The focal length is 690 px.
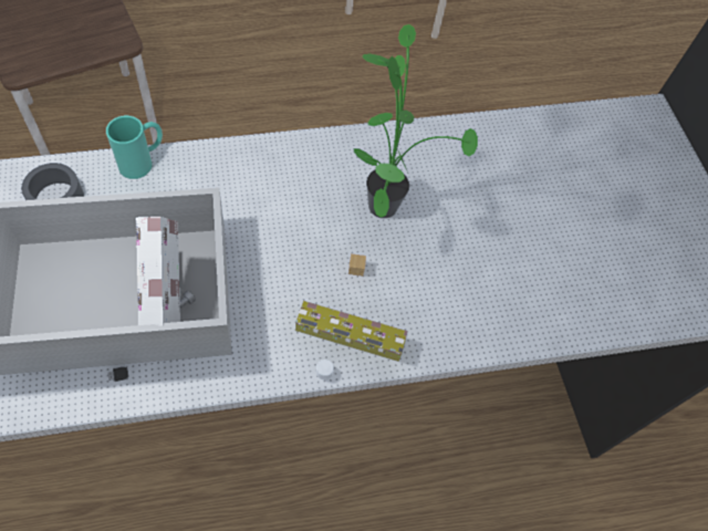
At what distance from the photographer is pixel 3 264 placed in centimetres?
111.6

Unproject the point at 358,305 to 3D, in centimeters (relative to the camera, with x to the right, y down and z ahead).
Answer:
(0.8, 7.1, 121.4)

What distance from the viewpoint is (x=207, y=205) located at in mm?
1187

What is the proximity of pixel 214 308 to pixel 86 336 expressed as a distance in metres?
0.236

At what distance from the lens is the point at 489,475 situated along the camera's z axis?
2008 mm

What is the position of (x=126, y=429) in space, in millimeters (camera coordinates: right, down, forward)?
(-664, 480, 1966)

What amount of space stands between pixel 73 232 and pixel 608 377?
1430mm

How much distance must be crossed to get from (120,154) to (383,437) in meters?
1.183

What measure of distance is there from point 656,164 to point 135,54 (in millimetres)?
1526

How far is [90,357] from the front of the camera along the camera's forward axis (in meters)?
1.077

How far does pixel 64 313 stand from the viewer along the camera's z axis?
1149 mm

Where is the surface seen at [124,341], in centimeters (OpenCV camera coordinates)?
(-35.5, 11.7, 104.2)

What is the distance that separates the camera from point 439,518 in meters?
1.934

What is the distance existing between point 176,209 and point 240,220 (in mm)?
137

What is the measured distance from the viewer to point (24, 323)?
3.717ft

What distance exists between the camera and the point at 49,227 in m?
1.174

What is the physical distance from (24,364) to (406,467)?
1225mm

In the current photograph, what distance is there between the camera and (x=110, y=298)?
1171mm
